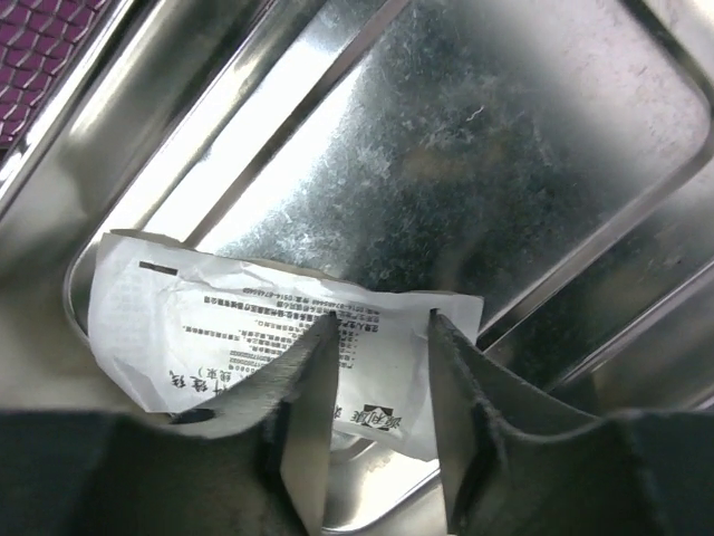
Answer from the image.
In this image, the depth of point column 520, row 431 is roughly 6.2 cm.
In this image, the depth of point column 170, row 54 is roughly 12.7 cm.
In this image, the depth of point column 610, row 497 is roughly 3.7 cm.
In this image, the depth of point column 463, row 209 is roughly 14.4 cm.
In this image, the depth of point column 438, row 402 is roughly 12.9 cm.
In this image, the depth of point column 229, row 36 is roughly 13.7 cm.
